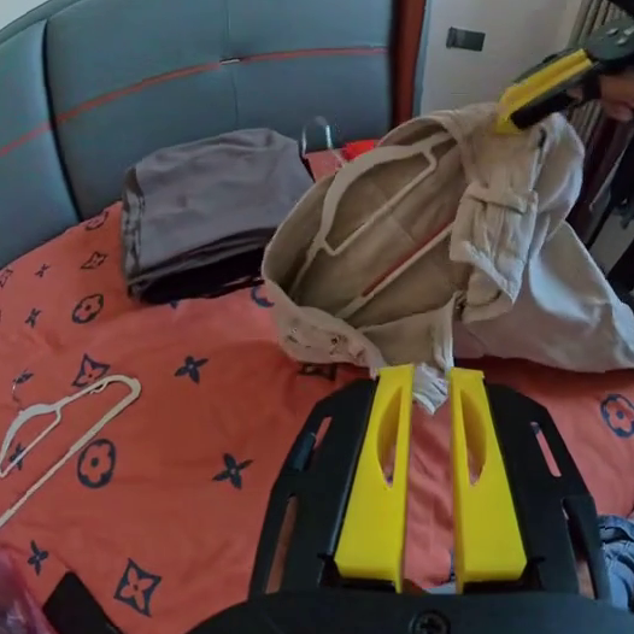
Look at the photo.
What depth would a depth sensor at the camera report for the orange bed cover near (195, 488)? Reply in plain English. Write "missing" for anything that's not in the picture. Along the camera's viewing axis, the orange bed cover near (195, 488) is 43.1 centimeters out.
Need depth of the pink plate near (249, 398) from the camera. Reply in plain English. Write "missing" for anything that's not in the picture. missing
